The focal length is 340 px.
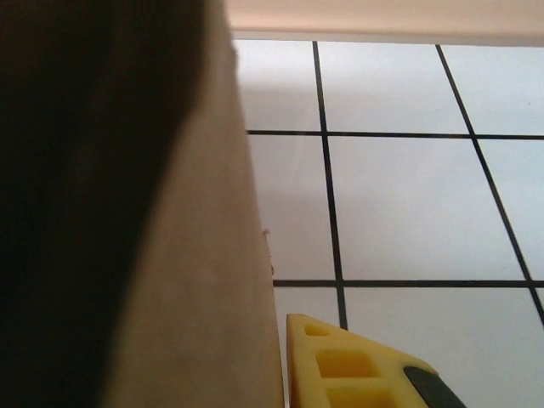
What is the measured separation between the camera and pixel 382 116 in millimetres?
229

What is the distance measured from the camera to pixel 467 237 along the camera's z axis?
0.18 meters

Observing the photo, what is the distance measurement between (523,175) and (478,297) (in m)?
0.09

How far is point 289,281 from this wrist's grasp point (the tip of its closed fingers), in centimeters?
7.9

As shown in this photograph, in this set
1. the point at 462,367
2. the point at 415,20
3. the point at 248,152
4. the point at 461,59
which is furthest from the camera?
the point at 415,20

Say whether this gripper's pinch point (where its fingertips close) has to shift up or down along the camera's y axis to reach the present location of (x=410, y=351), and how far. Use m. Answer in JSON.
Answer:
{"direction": "down", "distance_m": 0.033}

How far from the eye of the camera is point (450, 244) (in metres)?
0.18

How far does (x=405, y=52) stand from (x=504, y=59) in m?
0.08

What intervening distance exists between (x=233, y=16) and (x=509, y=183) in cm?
24.2

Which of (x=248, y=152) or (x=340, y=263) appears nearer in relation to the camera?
(x=340, y=263)

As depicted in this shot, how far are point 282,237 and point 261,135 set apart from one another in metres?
0.07

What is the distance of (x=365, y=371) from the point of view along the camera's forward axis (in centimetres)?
6.7

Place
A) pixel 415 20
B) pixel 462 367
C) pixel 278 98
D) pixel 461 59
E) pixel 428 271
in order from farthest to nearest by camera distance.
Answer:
pixel 415 20, pixel 461 59, pixel 278 98, pixel 428 271, pixel 462 367

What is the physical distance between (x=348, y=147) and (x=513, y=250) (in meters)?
0.11

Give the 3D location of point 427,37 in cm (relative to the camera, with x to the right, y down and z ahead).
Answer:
(12.9, -14.1, 27.7)

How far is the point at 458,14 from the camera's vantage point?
0.29 meters

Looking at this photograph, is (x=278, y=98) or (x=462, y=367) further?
(x=278, y=98)

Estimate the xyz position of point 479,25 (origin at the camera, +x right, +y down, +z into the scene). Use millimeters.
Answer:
(181, -158, 288)

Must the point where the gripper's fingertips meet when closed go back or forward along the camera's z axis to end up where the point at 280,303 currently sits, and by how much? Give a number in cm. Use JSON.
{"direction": "forward", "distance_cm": 7.3}

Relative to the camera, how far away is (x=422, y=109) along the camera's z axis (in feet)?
0.76

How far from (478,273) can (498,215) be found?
1.62 inches

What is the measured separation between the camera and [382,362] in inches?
2.53

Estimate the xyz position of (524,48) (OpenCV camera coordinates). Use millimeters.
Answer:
(204, -129, 269)

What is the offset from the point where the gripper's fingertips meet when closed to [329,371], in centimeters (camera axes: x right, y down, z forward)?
(1.0, 0.0, -2.2)

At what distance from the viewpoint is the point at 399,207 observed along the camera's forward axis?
19.4 cm

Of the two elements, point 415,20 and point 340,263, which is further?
point 415,20

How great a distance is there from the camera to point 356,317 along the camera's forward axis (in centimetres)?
16.3
